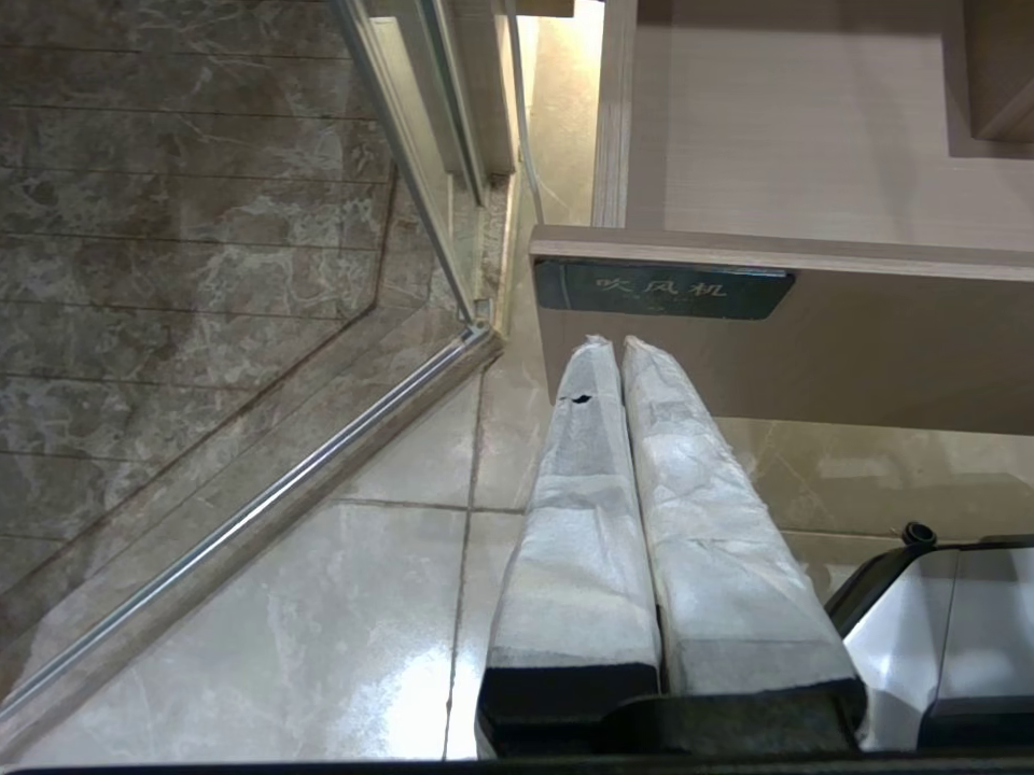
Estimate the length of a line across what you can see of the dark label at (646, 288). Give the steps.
Real size: about 9.1 cm
Edge pixels: (534, 282), (784, 296)
Size in the image = sqrt((784 - 534)^2 + (296 - 282)^2) = 250 px
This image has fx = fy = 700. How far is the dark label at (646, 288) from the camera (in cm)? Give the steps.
Depth = focal length * real size / size in the image = 700 * 9.1 / 250 = 25.5 cm
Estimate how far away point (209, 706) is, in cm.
56.2
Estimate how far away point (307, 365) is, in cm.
62.6
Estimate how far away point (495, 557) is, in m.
0.600
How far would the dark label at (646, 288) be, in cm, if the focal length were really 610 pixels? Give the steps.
Depth = focal length * real size / size in the image = 610 * 9.1 / 250 = 22.2 cm
